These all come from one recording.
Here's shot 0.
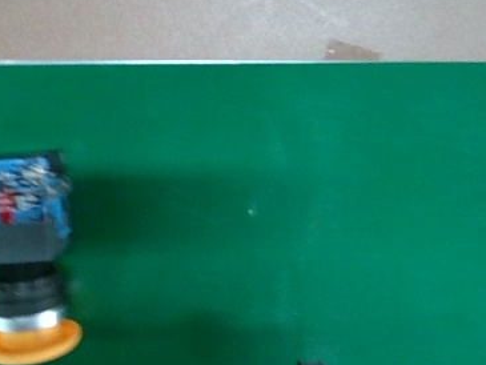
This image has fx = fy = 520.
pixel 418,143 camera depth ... 0.210 metres
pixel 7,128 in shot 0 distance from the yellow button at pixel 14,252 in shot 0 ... 0.050 metres
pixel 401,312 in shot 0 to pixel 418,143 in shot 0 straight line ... 0.070 metres
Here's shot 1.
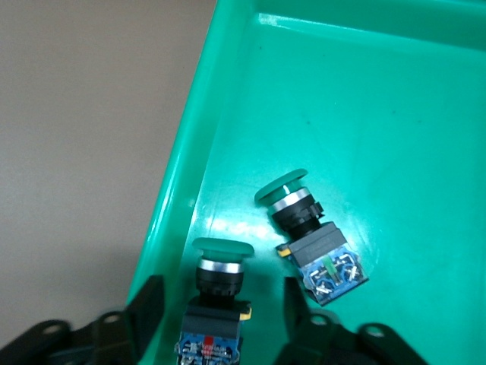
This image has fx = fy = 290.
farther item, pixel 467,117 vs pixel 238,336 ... pixel 467,117
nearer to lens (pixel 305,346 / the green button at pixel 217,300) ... pixel 305,346
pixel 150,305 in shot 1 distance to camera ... 0.135 metres
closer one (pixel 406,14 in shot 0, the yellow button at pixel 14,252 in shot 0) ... the yellow button at pixel 14,252 in shot 0
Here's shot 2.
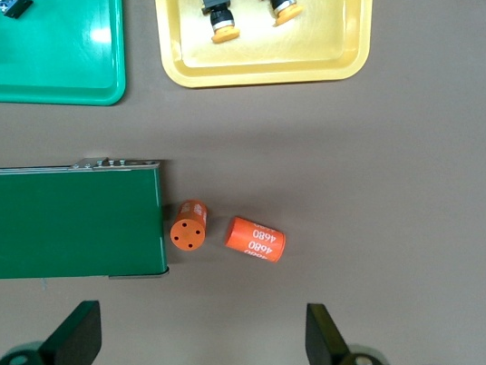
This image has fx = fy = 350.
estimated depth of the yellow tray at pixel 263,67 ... 0.467 metres
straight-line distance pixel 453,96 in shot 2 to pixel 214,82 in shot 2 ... 0.336 metres
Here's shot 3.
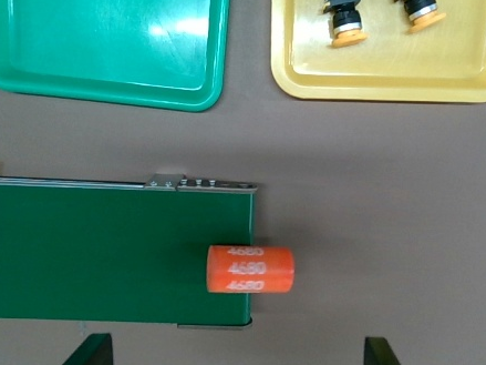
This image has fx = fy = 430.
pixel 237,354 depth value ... 0.554 metres
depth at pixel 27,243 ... 0.454 metres
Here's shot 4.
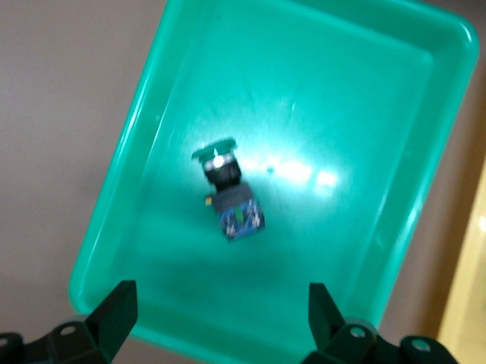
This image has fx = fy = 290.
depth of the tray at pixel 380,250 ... 0.251 metres
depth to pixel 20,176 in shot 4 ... 0.258 metres
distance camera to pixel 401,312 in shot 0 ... 0.221 metres
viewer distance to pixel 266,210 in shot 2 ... 0.535 metres
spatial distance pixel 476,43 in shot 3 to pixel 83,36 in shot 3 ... 0.430 metres
